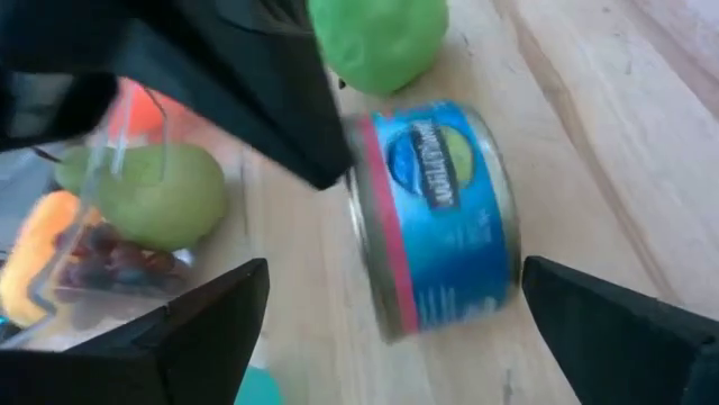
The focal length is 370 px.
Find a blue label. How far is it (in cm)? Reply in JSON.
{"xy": [437, 214], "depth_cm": 10.1}
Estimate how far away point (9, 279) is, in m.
0.283
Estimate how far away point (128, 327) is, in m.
0.066
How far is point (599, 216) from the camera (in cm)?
15.2
